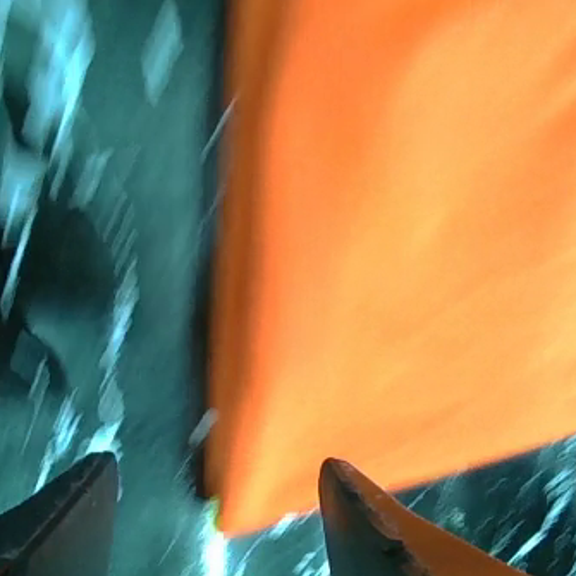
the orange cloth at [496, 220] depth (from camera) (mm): 179
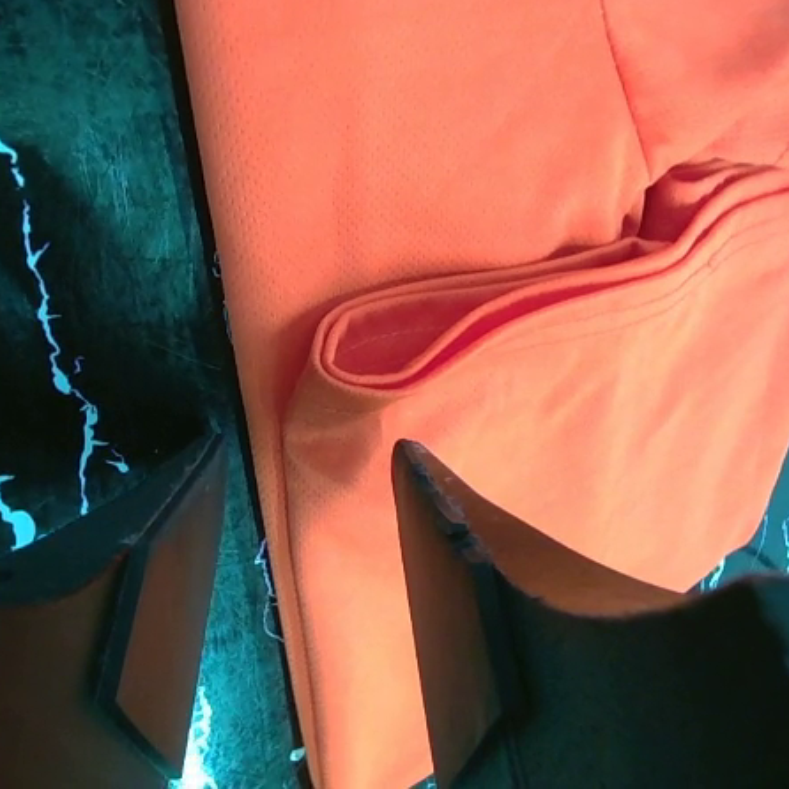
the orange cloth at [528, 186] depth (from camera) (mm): 161
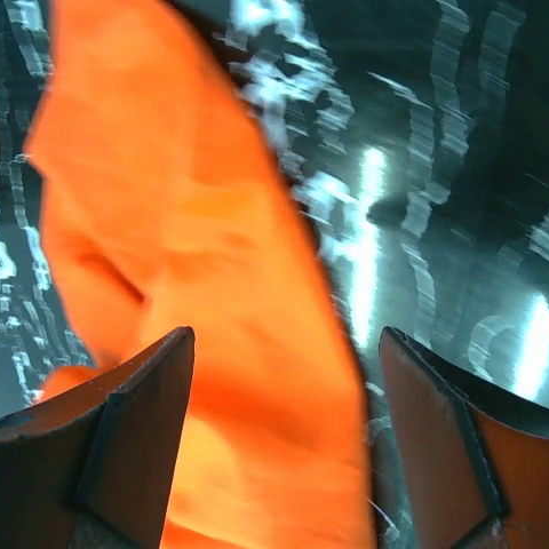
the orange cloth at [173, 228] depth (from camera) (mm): 229
